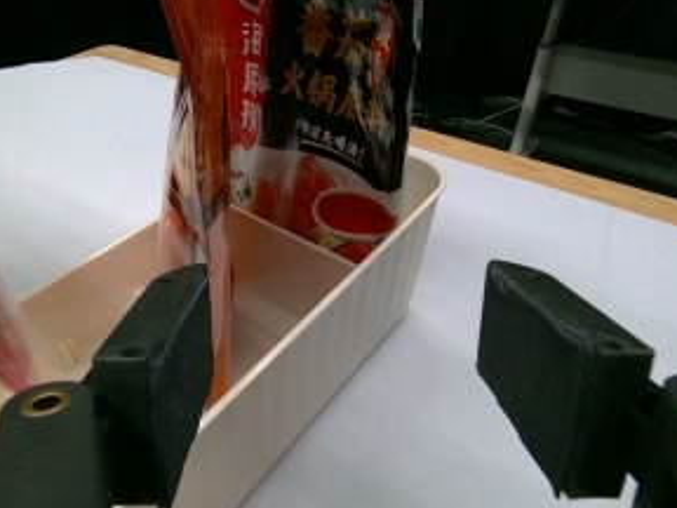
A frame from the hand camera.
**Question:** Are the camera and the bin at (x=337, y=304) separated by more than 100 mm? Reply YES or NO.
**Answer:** YES.

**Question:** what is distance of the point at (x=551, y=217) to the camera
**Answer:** 398 mm.

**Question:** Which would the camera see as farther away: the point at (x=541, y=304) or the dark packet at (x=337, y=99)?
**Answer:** The dark packet at (x=337, y=99).

